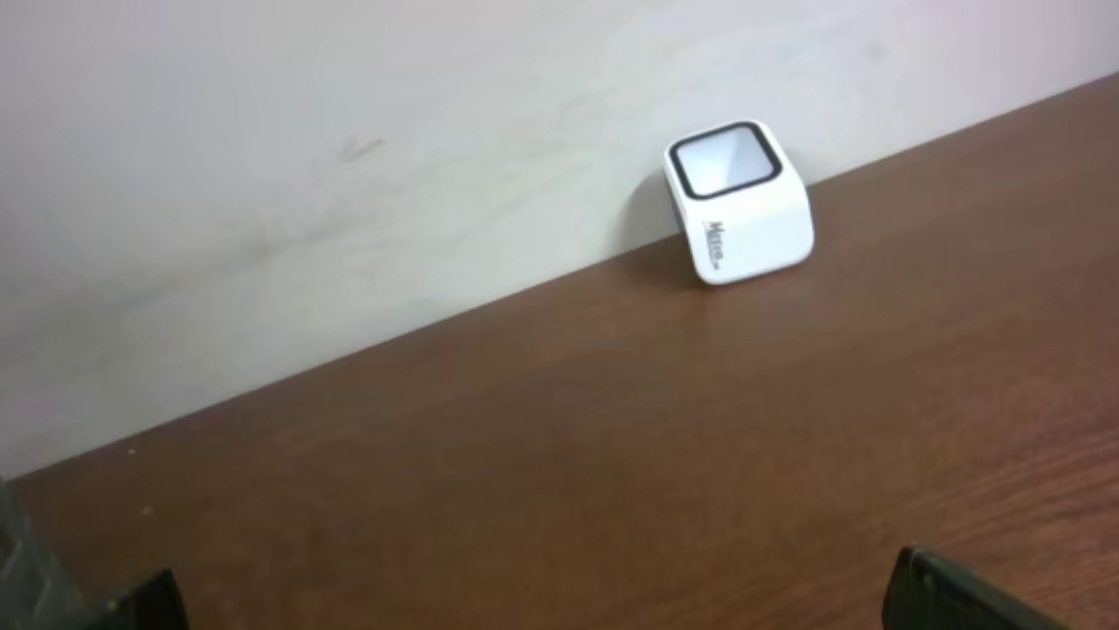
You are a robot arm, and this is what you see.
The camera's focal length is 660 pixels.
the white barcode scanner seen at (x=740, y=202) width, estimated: 3.7 in
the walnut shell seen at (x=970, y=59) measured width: not in the image
